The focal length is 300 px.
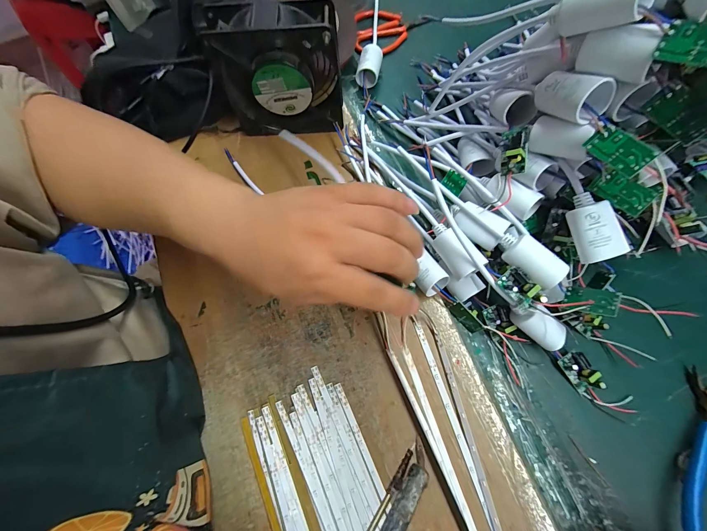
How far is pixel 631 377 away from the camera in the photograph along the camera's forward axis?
27.2 centimetres

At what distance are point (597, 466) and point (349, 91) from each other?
0.46m

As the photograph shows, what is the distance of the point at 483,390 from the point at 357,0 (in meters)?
0.53

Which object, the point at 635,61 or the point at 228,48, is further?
the point at 228,48

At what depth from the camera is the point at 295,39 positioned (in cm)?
27.0

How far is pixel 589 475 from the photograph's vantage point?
0.25 metres

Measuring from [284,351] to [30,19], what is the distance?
1402 millimetres

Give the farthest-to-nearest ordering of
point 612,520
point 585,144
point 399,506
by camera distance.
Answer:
point 612,520 > point 585,144 > point 399,506

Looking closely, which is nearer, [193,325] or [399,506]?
[399,506]

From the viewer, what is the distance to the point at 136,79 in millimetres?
340

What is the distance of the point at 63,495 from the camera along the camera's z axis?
16.0 centimetres

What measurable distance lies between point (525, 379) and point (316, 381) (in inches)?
7.50

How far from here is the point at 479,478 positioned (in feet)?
0.81

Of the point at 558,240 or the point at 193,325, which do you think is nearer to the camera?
the point at 558,240

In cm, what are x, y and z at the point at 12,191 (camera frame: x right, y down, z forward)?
(-23.6, -5.1, 21.0)

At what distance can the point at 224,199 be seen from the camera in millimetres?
213

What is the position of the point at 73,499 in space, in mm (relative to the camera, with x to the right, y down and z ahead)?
(-152, 127, 164)

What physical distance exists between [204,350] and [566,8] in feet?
1.28

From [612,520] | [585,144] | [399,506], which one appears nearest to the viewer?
[399,506]

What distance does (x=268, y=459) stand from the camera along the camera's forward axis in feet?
0.81

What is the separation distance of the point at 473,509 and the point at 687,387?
0.22 metres

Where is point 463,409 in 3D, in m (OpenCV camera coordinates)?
(0.095, 0.125, 0.261)

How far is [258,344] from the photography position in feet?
0.96
